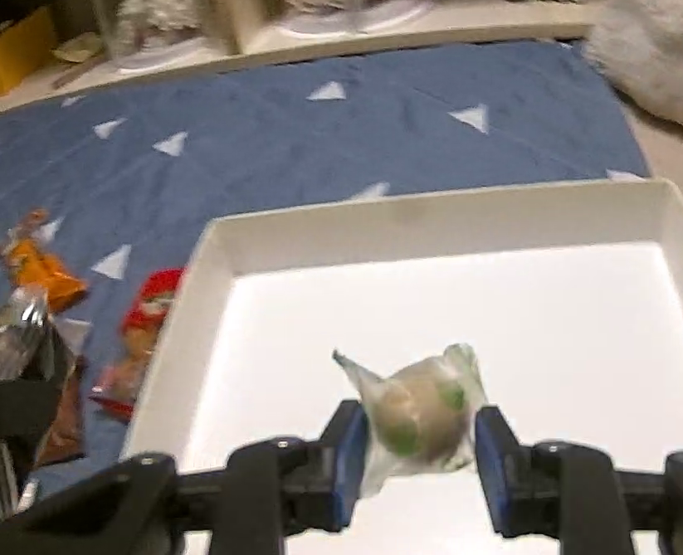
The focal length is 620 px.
Of the spot at (x=524, y=169) and the spot at (x=679, y=484), is the latter farther from the camera? Write 1 for yes and 0 for no.
0

depth check: the spot at (x=586, y=158) vs the spot at (x=77, y=172), which is farther
The spot at (x=77, y=172)

depth from camera for the spot at (x=328, y=295)
(in centimetres) No need to be exact.
About 43 centimeters

Distance of the spot at (x=556, y=58) from the lens (centimetres)? No need to be exact.
About 58 centimeters

